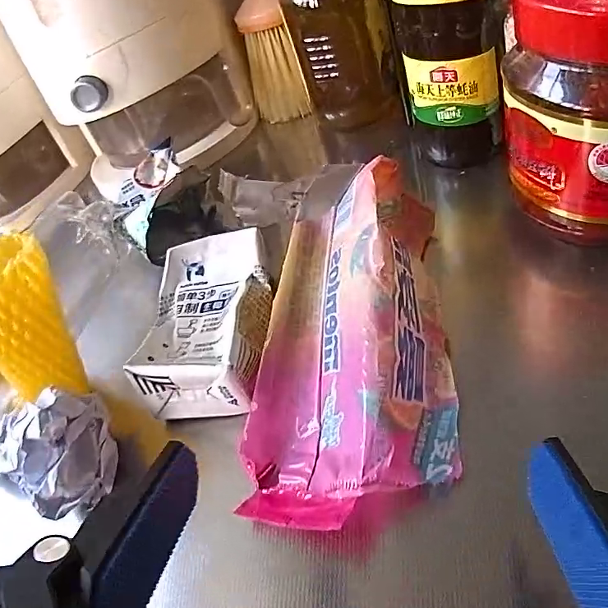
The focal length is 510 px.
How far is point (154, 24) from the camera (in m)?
0.263
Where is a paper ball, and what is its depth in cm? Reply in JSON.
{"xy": [57, 450], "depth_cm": 15.8}
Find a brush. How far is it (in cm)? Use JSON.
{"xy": [261, 7], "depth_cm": 30.4}
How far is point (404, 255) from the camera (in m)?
0.205
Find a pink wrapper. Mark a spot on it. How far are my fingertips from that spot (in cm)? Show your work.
Where the fingertips would meet: pixel (362, 456), depth ≈ 12.9 cm
Pink wrapper: pixel (351, 352), depth ≈ 17.9 cm
Ahead = object depth - fingertip depth = 17.9 - 12.9 = 5.0 cm
Right of the fingertips ≈ -0.4 cm
Down from the fingertips ≈ -2.4 cm
Straight-line distance = √(ahead² + right² + down²) = √(5.0² + (-0.4)² + (-2.4)²) = 5.6 cm
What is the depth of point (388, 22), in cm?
28.6
